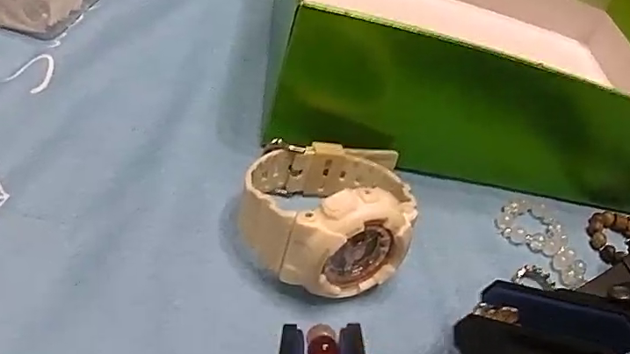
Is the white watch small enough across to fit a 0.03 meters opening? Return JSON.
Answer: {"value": false}
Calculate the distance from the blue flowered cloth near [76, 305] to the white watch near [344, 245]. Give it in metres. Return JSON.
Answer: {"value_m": 0.094}
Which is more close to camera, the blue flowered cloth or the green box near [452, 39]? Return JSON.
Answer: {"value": "blue flowered cloth"}
